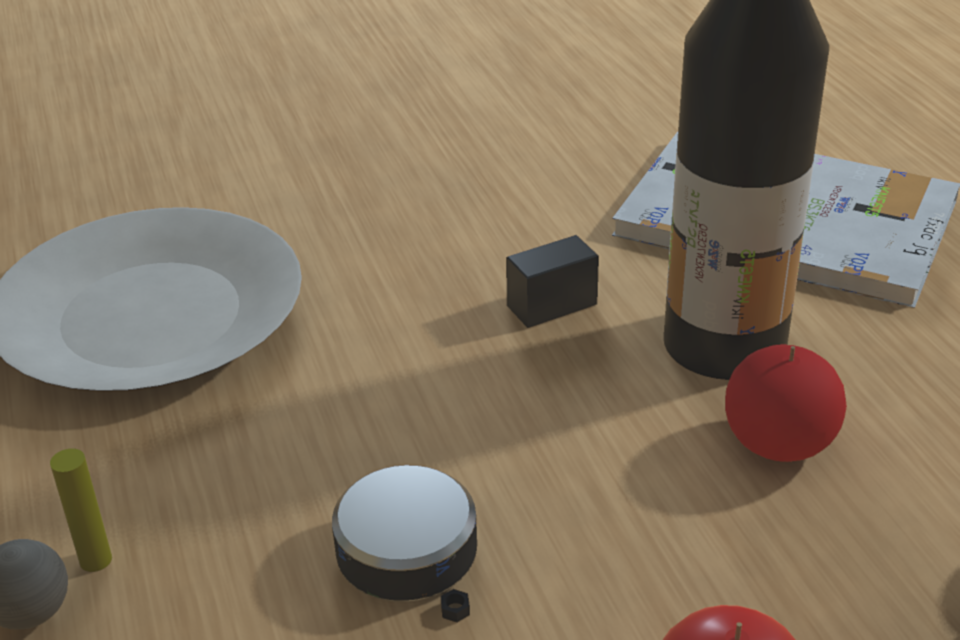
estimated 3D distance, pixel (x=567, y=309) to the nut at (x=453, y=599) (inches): 11.3
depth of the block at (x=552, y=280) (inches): 38.2
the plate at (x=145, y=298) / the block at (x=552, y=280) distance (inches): 12.2
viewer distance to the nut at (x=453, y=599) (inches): 30.5
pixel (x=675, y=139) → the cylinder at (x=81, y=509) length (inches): 24.5
